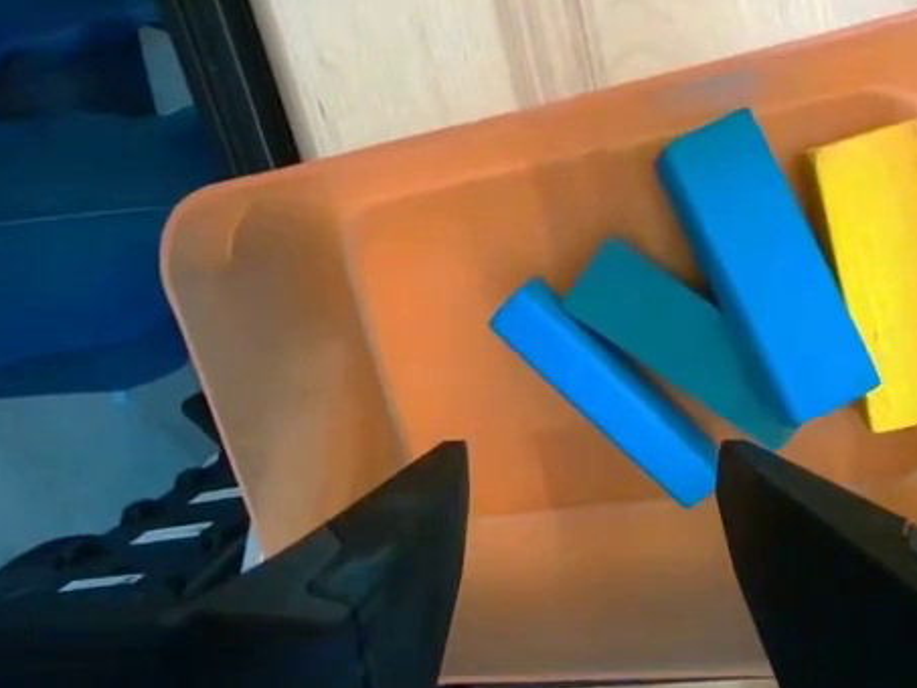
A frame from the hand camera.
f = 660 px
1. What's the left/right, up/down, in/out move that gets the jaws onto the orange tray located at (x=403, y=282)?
left 53 mm, up 7 mm and forward 105 mm
